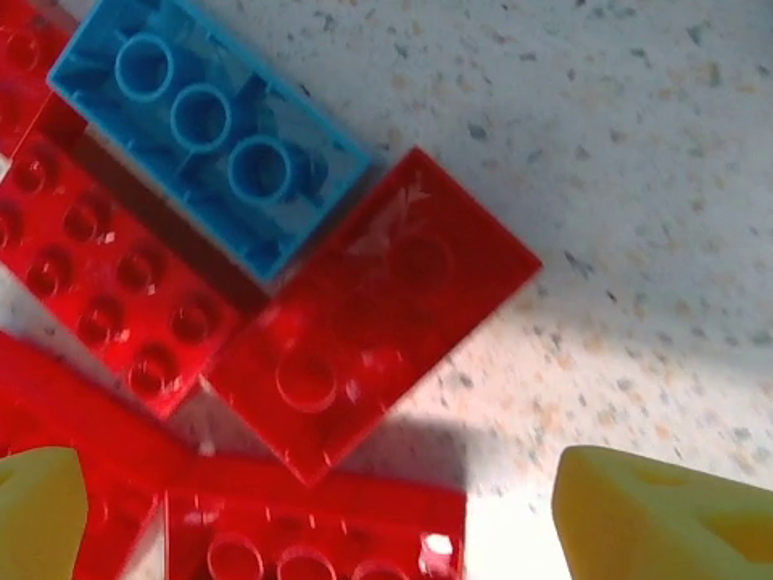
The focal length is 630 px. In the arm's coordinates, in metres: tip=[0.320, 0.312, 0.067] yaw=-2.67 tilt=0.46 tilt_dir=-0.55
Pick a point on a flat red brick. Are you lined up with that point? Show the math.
Flat red brick: pixel (371, 305)
Spot straight below the gripper: (358, 409)
Error right in the picture ≈ 0.003 m
Error up in the picture ≈ 0.021 m
Picture right, in the arm's axes = (cos(yaw), sin(yaw)) = (cos(-2.67), sin(-2.67)) = (-0.891, -0.454)
Picture up, in the arm's axes = (-sin(yaw), cos(yaw)) = (0.454, -0.891)
Move = error right * picture right + error up * picture up = 0.003 * (-0.891, -0.454) + 0.021 * (0.454, -0.891) = (0.007, -0.020) m
Target = tip + move = (0.320, 0.312) + (0.007, -0.020) = (0.327, 0.292) m
Distance to move = sqrt(0.007^2 + (-0.020)^2) = 0.021 m
Lined up (within 0.02 m)? 0.021 >= 0.02, so no
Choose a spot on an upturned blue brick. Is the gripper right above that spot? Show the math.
Upturned blue brick: pixel (211, 118)
Spot straight below the gripper: (358, 409)
Error right in the picture ≈ -0.031 m
Error up in the picture ≈ 0.058 m
Picture right, in the arm's axes = (cos(yaw), sin(yaw)) = (cos(-2.67), sin(-2.67)) = (-0.891, -0.454)
Picture up, in the arm's axes = (-sin(yaw), cos(yaw)) = (0.454, -0.891)
Move = error right * picture right + error up * picture up = -0.031 * (-0.891, -0.454) + 0.058 * (0.454, -0.891) = (0.054, -0.038) m
Target = tip + move = (0.320, 0.312) + (0.054, -0.038) = (0.374, 0.274) m
Distance to move = sqrt(0.054^2 + (-0.038)^2) = 0.066 m
Lined up (within 0.02 m)? 0.066 >= 0.02, so no
